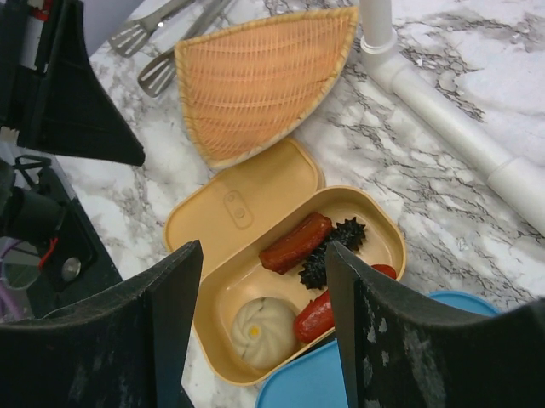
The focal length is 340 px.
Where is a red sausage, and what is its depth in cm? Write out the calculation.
Position in the image: (312, 322)
Endpoints: (307, 306), (324, 331)
Apparent span = √((324 - 307)² + (331 - 306)²) = 30 px
Physical span ≈ 2.4 cm
Depth = focal length · physical span / apparent span = 340 · 2.4 / 30 = 27.2 cm
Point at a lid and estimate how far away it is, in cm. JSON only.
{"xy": [252, 195], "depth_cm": 35.2}
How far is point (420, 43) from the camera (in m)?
0.350
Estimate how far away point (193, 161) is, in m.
0.408
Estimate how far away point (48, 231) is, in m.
0.434
